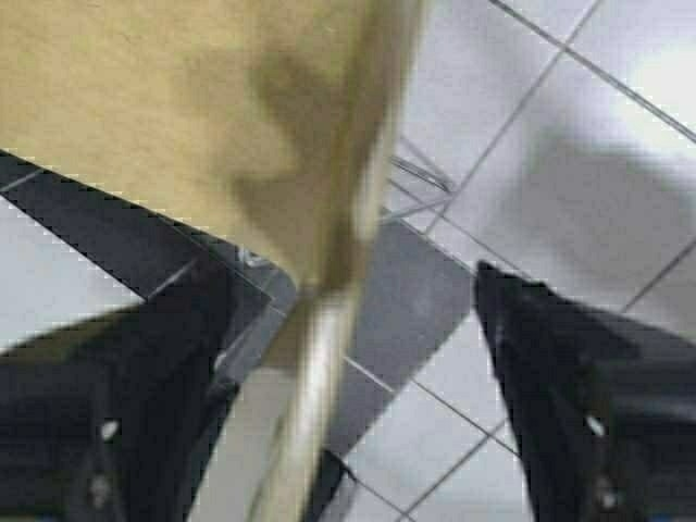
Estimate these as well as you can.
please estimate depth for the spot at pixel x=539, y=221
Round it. Its depth is about 35 inches.
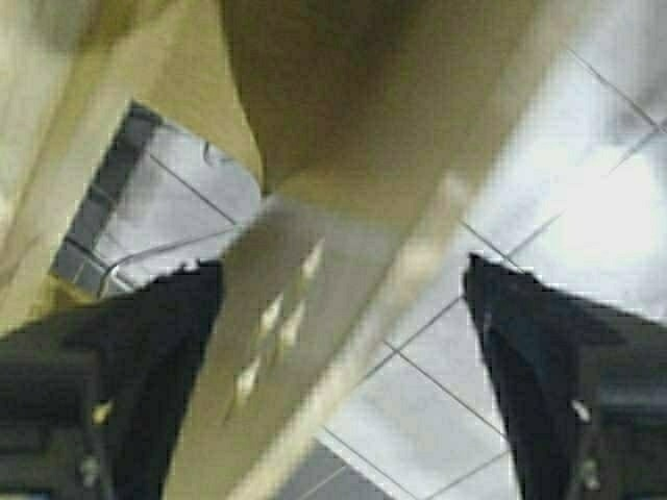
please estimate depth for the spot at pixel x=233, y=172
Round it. Its depth is about 40 inches.
